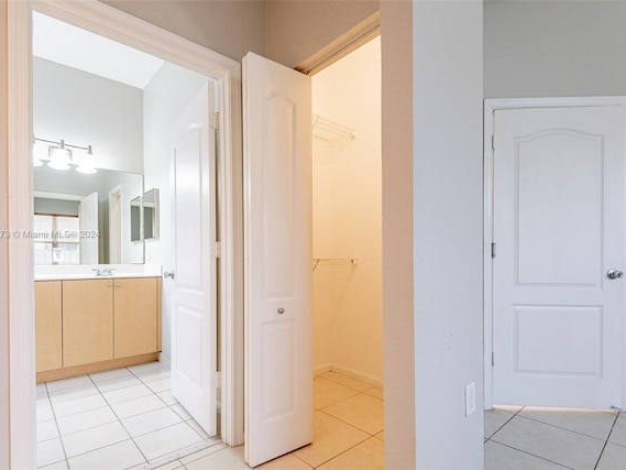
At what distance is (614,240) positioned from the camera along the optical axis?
227 cm

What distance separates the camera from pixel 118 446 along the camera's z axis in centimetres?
191

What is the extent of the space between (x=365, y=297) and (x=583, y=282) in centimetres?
150

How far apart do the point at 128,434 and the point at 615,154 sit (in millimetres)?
3523

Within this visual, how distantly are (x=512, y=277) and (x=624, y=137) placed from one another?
1162mm

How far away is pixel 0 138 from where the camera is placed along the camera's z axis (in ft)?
4.12

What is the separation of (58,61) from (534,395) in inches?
191

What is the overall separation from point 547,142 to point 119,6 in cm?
262

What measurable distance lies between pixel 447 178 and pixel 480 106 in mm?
427

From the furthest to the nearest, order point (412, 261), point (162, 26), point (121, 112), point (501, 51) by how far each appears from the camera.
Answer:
1. point (121, 112)
2. point (501, 51)
3. point (162, 26)
4. point (412, 261)

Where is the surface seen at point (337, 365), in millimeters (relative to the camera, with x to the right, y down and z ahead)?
(218, 1181, 3116)

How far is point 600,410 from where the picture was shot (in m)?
2.29

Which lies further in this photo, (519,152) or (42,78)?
(42,78)

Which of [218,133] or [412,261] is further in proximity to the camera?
[218,133]

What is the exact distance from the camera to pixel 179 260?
2.32 meters

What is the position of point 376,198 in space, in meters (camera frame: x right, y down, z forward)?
(0.52, -0.30, 2.84)

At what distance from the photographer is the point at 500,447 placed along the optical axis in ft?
6.21

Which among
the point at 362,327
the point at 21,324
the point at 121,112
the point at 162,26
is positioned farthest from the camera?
the point at 121,112

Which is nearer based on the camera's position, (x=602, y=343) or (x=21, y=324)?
(x=21, y=324)

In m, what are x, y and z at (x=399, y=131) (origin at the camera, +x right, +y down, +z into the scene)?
(0.28, -0.33, 1.10)

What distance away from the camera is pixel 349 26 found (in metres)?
1.65

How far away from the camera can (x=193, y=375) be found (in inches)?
86.0

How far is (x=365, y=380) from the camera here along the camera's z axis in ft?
9.42
